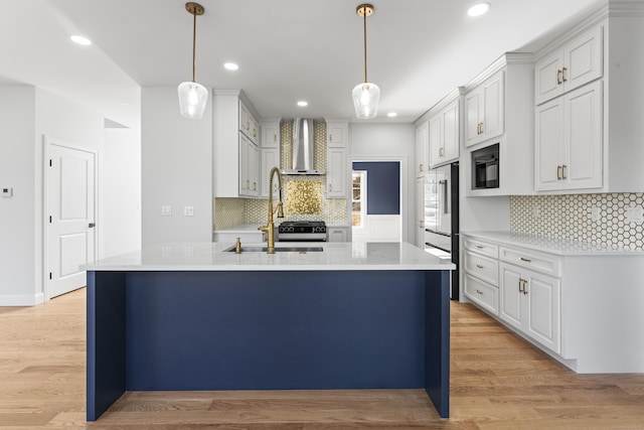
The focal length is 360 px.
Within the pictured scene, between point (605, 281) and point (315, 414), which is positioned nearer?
point (315, 414)

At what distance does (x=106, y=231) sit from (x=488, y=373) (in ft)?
20.8

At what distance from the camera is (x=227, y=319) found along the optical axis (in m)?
2.23

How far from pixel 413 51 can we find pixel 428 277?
2118mm

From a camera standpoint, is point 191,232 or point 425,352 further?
point 191,232

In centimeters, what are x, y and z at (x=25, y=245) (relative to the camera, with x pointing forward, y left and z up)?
(421, 350, -36)

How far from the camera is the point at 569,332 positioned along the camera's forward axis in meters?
2.51

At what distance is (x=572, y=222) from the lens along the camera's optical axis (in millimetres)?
3164

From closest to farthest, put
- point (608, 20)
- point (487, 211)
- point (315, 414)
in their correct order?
point (315, 414), point (608, 20), point (487, 211)

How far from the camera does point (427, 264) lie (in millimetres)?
1896

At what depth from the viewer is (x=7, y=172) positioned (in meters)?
4.19

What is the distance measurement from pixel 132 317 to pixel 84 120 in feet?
13.2

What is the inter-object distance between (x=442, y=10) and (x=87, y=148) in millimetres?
4915

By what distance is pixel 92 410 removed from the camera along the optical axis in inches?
76.5

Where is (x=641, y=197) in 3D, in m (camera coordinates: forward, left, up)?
(2.62, -2.35, 0.13)

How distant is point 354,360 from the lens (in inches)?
89.1

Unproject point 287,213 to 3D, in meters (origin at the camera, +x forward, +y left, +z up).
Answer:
(5.72, 0.56, 0.02)

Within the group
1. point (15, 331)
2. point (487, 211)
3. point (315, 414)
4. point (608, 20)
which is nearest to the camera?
point (315, 414)

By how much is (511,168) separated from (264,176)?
11.1ft

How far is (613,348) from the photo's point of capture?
2.50 meters

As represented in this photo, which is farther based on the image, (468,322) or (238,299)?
(468,322)

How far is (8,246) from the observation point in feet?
13.8

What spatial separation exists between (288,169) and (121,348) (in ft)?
12.6
